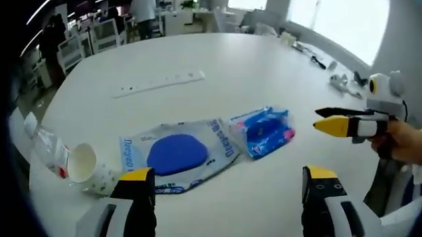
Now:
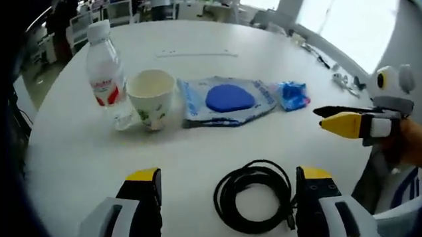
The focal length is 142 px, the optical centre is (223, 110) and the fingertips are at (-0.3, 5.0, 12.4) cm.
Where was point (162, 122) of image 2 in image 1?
[106, 191]
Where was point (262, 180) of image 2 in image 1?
out of view
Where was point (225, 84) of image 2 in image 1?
[172, 134]
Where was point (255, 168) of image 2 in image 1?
out of view
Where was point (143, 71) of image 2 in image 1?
[77, 145]
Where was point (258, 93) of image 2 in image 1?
[214, 141]
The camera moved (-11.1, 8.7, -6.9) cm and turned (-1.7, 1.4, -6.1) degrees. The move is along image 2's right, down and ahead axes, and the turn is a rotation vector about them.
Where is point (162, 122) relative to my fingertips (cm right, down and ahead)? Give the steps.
Match in image 1: (106, 191)
Lens distortion: too large to triangulate
Depth by eye ≈ 20.8 cm
Right of the camera ≈ -9.7 cm
Down from the camera ≈ 1.9 cm
From the fingertips = (right, down, depth) - fingertips = (-9.7, 1.9, 20.8) - (-0.3, 5.0, 12.4) = (-9.4, -3.1, 8.4) cm
Would the fingertips close on that exact spot? no
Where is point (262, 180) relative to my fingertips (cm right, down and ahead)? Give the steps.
Match in image 1: out of view, so can't triangulate
Depth by eye ≈ 18.8 cm
Right of the camera ≈ 5.9 cm
Down from the camera ≈ 10.6 cm
From the fingertips = (right, down, depth) - fingertips = (5.9, 10.6, 18.8) - (-0.3, 5.0, 12.4) = (6.2, 5.6, 6.4) cm
Would the fingertips close on that exact spot? no
